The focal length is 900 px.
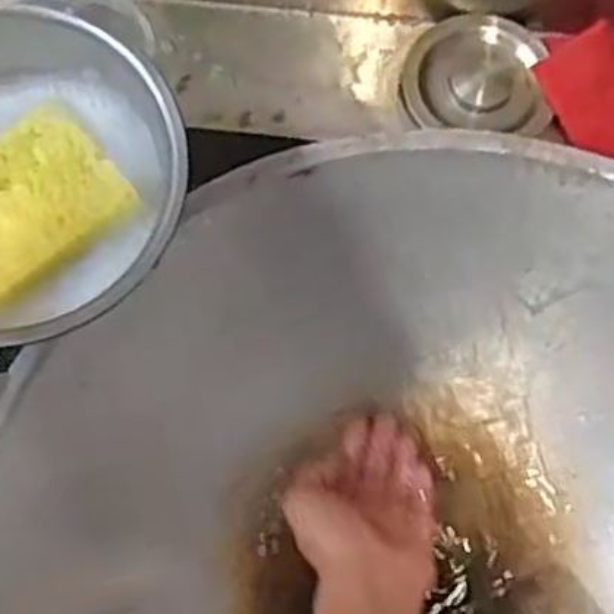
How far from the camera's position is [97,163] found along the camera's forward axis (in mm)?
462

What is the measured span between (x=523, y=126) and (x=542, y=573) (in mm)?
281

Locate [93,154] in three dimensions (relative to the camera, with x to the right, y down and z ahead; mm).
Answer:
(-112, -79, 465)

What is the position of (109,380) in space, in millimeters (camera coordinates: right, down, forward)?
(-114, 42, 505)

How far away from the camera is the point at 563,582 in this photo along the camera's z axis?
587 mm

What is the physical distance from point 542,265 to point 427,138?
114mm

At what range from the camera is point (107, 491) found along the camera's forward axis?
50.2cm

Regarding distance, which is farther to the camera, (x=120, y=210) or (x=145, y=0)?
(x=145, y=0)

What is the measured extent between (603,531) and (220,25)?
0.40m

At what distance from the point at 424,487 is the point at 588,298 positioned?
155 mm

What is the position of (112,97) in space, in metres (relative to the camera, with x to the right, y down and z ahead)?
(-0.105, -0.112, 0.482)

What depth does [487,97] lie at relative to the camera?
0.54m

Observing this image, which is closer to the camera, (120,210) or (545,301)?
(120,210)

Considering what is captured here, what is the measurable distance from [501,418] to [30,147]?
13.44 inches

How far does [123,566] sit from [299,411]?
0.502 ft

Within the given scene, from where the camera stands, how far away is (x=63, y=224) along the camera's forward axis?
444 mm

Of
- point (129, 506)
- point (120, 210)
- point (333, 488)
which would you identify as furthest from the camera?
point (333, 488)

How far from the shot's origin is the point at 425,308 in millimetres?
587

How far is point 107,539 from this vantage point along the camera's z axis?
49.7 cm

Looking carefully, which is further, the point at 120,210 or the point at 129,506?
the point at 129,506

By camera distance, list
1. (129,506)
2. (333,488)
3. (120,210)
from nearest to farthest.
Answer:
(120,210)
(129,506)
(333,488)

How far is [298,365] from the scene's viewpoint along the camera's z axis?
0.58 metres

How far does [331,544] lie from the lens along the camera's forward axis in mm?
499
